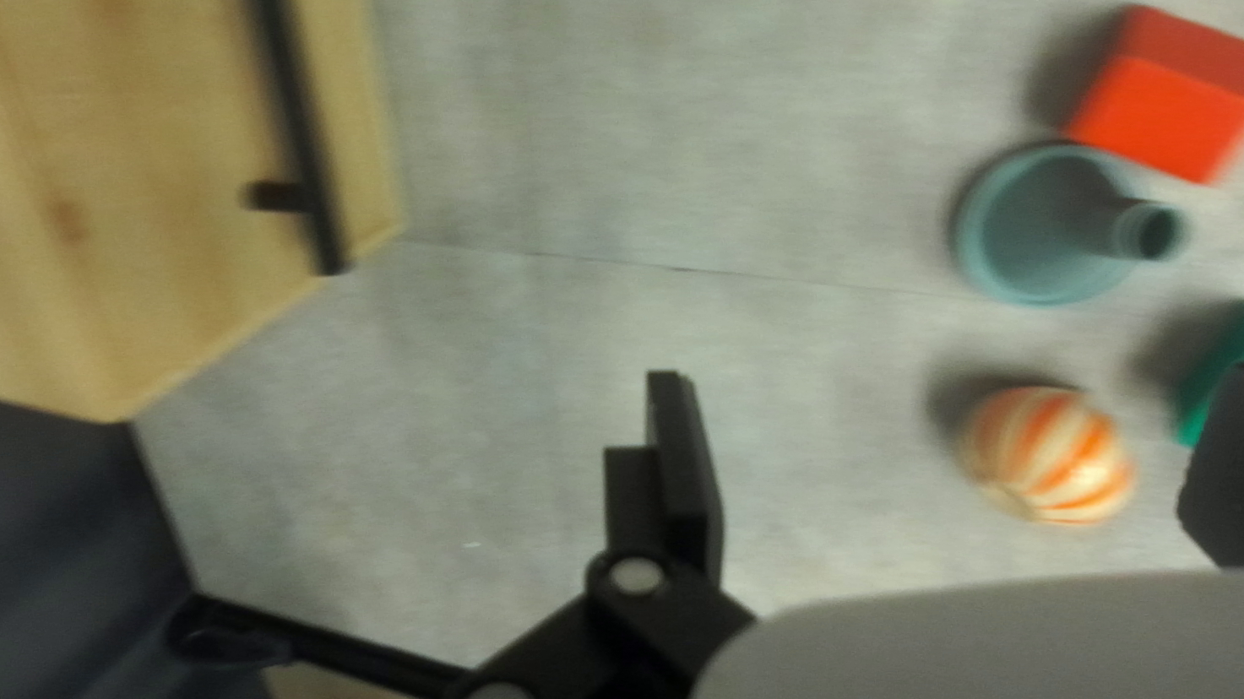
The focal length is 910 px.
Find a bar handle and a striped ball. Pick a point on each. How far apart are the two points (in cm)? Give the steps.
Bar handle: pixel (291, 96), depth ~ 28.6 cm
Striped ball: pixel (1051, 456), depth ~ 29.2 cm
Gap across the image ~ 26.7 cm
Depth gap = 29.2 - 28.6 = 0.6 cm
Total distance = sqrt(gap across the image**2 + depth gap**2) = sqrt(26.7**2 + 0.6**2) = 26.7 cm
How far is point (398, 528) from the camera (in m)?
0.523
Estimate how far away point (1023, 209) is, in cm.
29.1
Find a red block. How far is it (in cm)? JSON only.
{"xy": [1176, 96], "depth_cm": 24.0}
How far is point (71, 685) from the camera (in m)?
0.677
